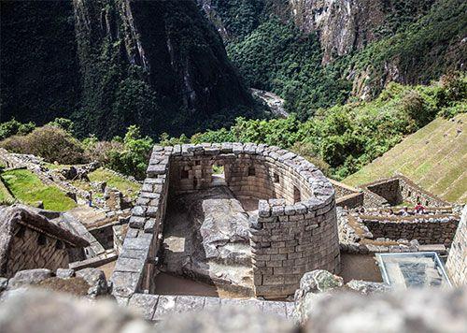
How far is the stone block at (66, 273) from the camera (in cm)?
581.6
